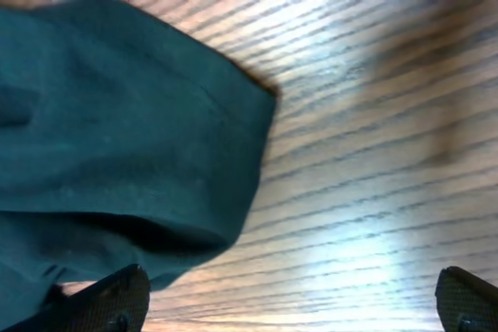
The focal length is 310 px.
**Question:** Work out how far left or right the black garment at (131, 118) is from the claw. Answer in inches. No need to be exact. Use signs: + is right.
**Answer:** -3

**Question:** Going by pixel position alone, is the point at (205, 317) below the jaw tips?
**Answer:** yes

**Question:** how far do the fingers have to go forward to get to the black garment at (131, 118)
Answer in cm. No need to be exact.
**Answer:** 6

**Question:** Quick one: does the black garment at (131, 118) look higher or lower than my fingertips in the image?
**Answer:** higher

